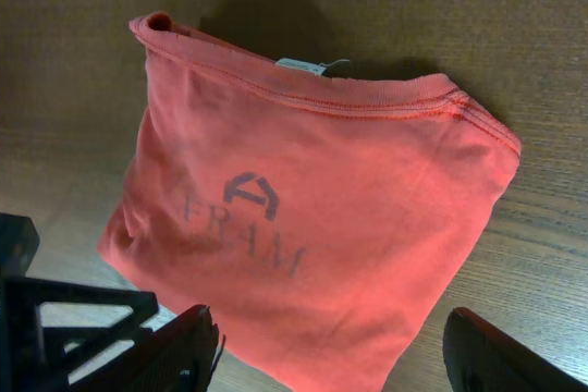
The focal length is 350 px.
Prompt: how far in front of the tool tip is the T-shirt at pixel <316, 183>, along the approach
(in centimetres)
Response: 12.8 cm

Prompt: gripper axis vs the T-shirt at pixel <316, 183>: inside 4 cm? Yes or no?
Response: yes

